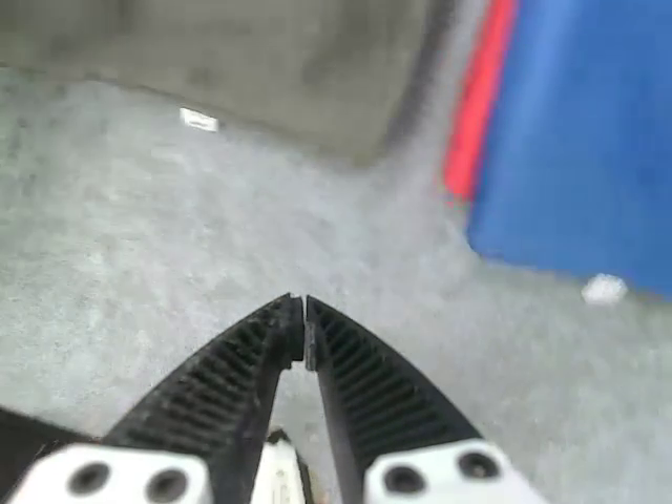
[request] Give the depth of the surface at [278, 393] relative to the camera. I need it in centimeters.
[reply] 25.6 centimeters
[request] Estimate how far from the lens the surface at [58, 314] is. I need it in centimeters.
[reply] 24.0 centimeters
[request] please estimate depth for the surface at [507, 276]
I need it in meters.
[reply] 0.227 meters
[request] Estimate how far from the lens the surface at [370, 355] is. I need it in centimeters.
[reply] 10.7 centimeters
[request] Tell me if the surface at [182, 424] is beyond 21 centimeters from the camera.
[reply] no
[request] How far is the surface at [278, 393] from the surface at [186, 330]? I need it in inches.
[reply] 2.3 inches
